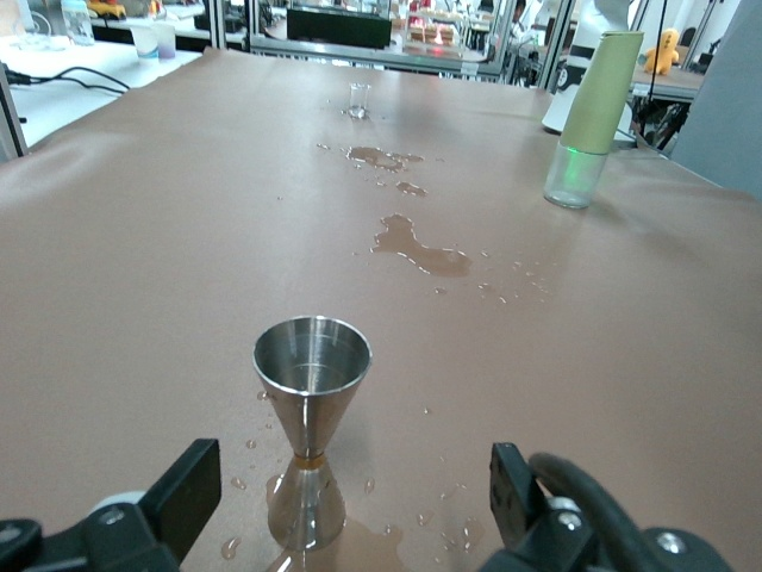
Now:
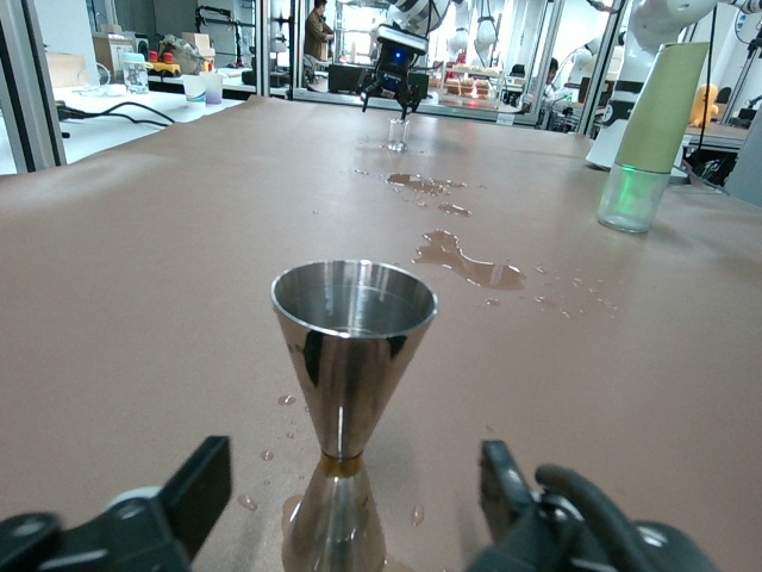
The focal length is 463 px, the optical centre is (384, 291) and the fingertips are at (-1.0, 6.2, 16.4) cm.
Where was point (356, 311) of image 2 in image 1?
[315, 352]
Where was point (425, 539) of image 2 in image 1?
[376, 502]
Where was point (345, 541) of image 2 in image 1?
[314, 512]
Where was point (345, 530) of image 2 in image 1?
[314, 505]
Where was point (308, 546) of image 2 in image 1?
[287, 515]
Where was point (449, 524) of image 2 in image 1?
[395, 490]
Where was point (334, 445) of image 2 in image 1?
[302, 452]
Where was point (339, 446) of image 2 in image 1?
[307, 450]
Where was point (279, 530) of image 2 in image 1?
[264, 503]
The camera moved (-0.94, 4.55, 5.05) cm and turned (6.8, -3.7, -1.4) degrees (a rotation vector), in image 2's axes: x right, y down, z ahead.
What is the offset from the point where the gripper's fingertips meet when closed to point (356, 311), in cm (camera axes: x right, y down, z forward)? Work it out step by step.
Match in image 1: (315, 352)
Lens distortion: small
With the camera's turn undone = (315, 352) rotated by (-6.8, 3.7, 1.4) degrees = (342, 407)
Disparity in y = 407 - 311 = 96 px
Pixels from centre = 407 - 291 = 116 px
Depth = (focal length · move down - pixels from centre · move ahead) / disparity = (463 · 4.55 - 116 · 5.05) / 96 = (2106.65 - 585.8) / 96 = 1520.85 / 96 = 15.8 cm
Right of the camera = (x - centre x) · depth / focal length = (356 - 384) · 15.8 / 463 = -1.0 cm
Down from the camera = (y - centre y) · depth / focal length = (311 - 291) · 15.8 / 463 = 0.7 cm
From the fingertips = (right, down, depth) - fingertips = (-1.0, 0.7, 15.8) - (-1.0, 6.2, 16.4) = (0.0, -5.5, -0.6) cm
Between the fingers? no
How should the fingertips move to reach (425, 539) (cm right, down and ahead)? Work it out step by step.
Match in image 1: (376, 502)
Lens distortion: small
With the camera's turn undone = (376, 502) rotated by (-6.8, 3.7, 1.4) degrees = (400, 573)
Disparity in y = 573 - 539 = 34 px
Pixels from centre = 573 - 291 = 282 px
Depth = (focal length · move down - pixels from centre · move ahead) / disparity = (463 · 4.55 - 282 · 5.05) / 34 = (2106.65 - 1424.1) / 34 = 682.55 / 34 = 20.1 cm
Right of the camera = (x - centre x) · depth / focal length = (425 - 384) · 20.1 / 463 = 1.8 cm
Down from the camera = (y - centre y) · depth / focal length = (539 - 291) · 20.1 / 463 = 10.8 cm
From the fingertips = (right, down, depth) - fingertips = (1.8, 10.8, 20.1) - (-1.0, 6.2, 16.4) = (2.8, 4.6, 3.7) cm
Between the fingers? no
